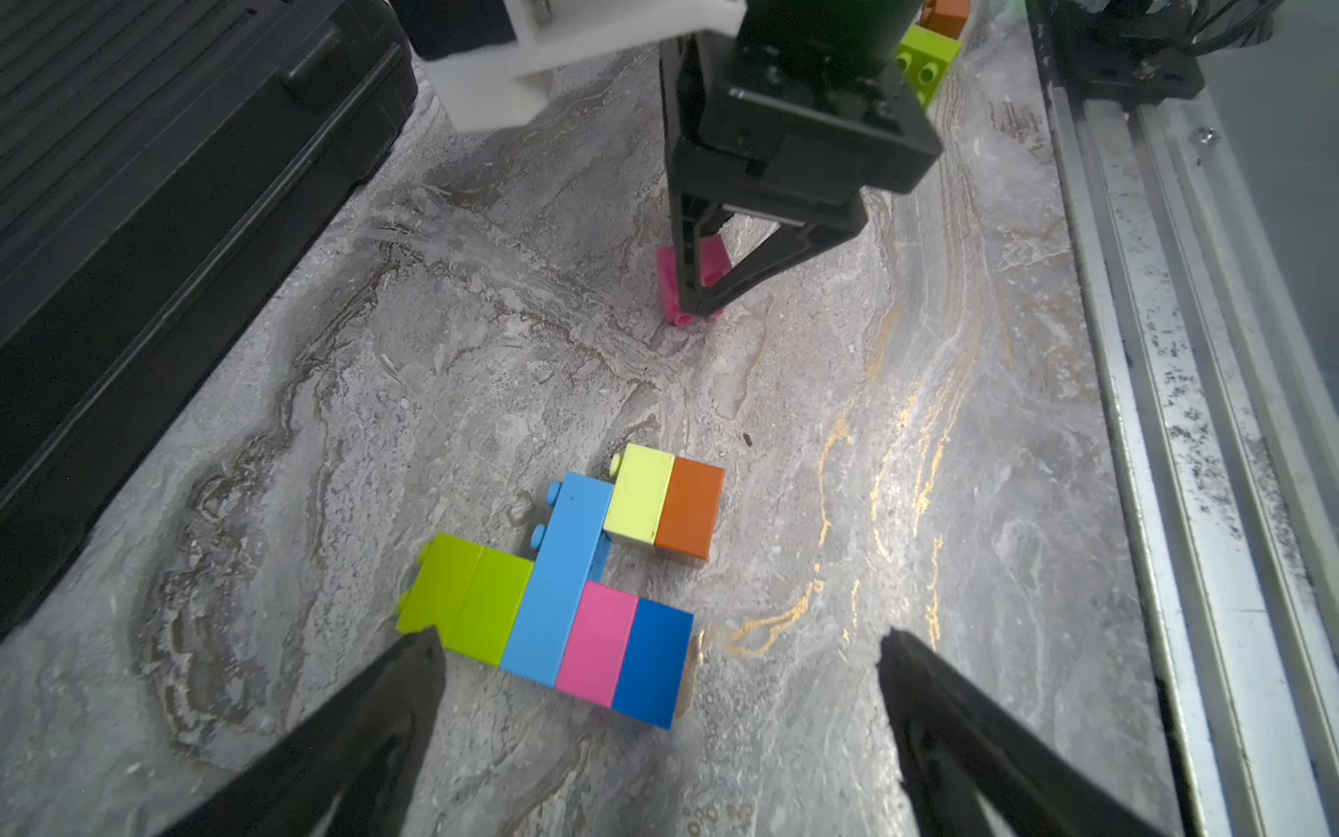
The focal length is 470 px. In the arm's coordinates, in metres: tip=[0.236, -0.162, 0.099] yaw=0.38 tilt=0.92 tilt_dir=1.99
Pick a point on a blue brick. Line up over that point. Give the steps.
Blue brick: at (574, 533)
Spot straight below the gripper: (670, 651)
Gap right in the picture ≈ -0.033 m
Gap up in the picture ≈ 0.036 m
Picture right, in the arm's axes = (cos(yaw), sin(yaw)) = (cos(0.38), sin(0.38)) = (0.929, 0.371)
Picture up, in the arm's axes = (-sin(yaw), cos(yaw)) = (-0.371, 0.929)
Move = gap right × picture right + gap up × picture up = -0.033 × (0.929, 0.371) + 0.036 × (-0.371, 0.929) = (-0.044, 0.021) m
Goal = tip + move = (0.236, -0.162) + (-0.044, 0.021) = (0.192, -0.141) m
Distance to move = √((-0.044)² + 0.021²) = 0.049 m
Lined up already (within 0.02 m)? 0.049 ≥ 0.02, so no
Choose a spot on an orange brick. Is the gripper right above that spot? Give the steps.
Orange brick: at (685, 530)
Spot straight below the gripper: (670, 651)
Gap right in the picture ≈ 0.006 m
Gap up in the picture ≈ 0.036 m
Picture right, in the arm's axes = (cos(yaw), sin(yaw)) = (cos(0.38), sin(0.38)) = (0.929, 0.371)
Picture up, in the arm's axes = (-sin(yaw), cos(yaw)) = (-0.371, 0.929)
Move = gap right × picture right + gap up × picture up = 0.006 × (0.929, 0.371) + 0.036 × (-0.371, 0.929) = (-0.008, 0.036) m
Goal = tip + move = (0.236, -0.162) + (-0.008, 0.036) = (0.228, -0.126) m
Distance to move = √((-0.008)² + 0.036²) = 0.037 m
Lined up (within 0.02 m)? 0.037 ≥ 0.02, so no
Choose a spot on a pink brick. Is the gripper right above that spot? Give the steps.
Pink brick: at (597, 643)
Spot straight below the gripper: (670, 651)
Gap right in the picture ≈ -0.024 m
Gap up in the picture ≈ 0.003 m
Picture right, in the arm's axes = (cos(yaw), sin(yaw)) = (cos(0.38), sin(0.38)) = (0.929, 0.371)
Picture up, in the arm's axes = (-sin(yaw), cos(yaw)) = (-0.371, 0.929)
Move = gap right × picture right + gap up × picture up = -0.024 × (0.929, 0.371) + 0.003 × (-0.371, 0.929) = (-0.023, -0.006) m
Goal = tip + move = (0.236, -0.162) + (-0.023, -0.006) = (0.213, -0.168) m
Distance to move = √((-0.023)² + (-0.006)²) = 0.024 m
Lined up (within 0.02 m)? 0.024 ≥ 0.02, so no
